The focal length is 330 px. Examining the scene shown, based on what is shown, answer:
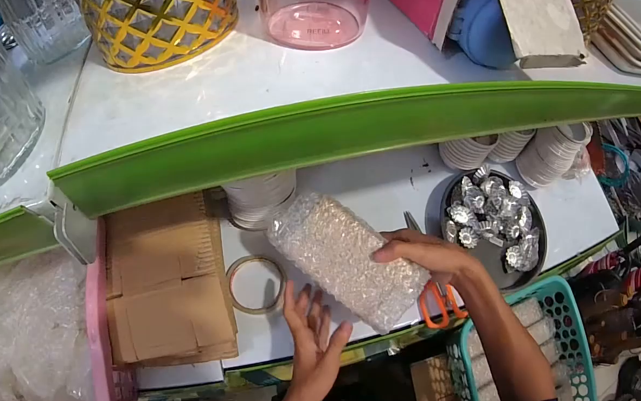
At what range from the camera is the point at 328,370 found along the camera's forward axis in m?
0.326

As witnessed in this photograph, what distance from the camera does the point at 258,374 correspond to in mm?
521

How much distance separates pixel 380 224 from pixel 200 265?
11.60 inches

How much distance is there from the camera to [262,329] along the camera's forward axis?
43.6cm

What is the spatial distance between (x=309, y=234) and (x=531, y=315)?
0.581 metres

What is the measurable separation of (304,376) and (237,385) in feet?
0.834

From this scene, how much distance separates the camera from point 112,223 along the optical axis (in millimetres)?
368

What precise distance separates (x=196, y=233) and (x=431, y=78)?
30.4 cm

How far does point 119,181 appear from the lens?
0.492 feet

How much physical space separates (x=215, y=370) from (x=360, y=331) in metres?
0.215

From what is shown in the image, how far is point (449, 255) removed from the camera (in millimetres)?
354

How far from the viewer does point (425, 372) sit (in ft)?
1.981

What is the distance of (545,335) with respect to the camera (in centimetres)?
58.4

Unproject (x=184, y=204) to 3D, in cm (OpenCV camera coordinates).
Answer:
(-16.6, 0.4, 38.6)

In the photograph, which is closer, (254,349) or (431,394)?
(254,349)

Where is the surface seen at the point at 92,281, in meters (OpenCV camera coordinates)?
(-0.261, 0.092, 0.309)

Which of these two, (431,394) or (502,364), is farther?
(431,394)

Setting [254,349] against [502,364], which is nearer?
[502,364]

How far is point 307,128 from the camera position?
14.6cm

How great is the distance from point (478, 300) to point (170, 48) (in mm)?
395

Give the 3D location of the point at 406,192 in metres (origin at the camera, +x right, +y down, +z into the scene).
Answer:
(0.146, -0.015, 0.550)
